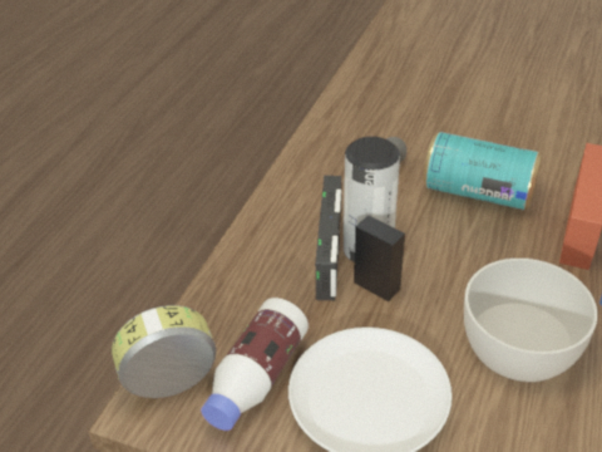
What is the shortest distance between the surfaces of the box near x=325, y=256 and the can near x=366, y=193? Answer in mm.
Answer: 5 mm
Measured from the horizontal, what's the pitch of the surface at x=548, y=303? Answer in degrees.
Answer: 68 degrees
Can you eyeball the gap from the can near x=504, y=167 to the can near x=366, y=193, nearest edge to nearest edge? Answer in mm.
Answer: 85 mm
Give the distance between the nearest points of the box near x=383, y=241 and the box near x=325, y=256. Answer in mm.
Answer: 17 mm
